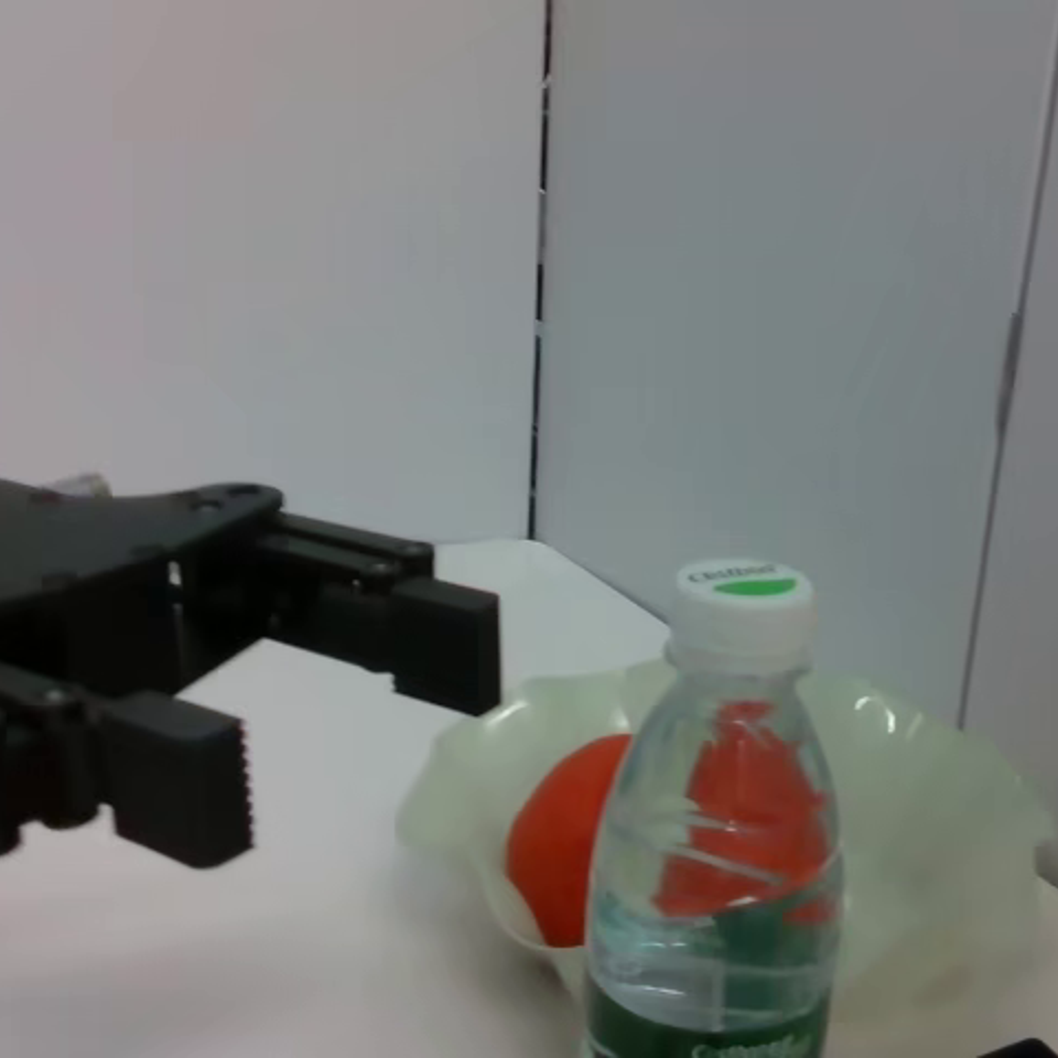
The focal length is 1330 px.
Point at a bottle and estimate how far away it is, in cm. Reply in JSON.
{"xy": [717, 865], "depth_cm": 28.4}
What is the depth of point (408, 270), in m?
0.802
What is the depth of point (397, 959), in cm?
44.7
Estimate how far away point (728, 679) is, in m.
0.285
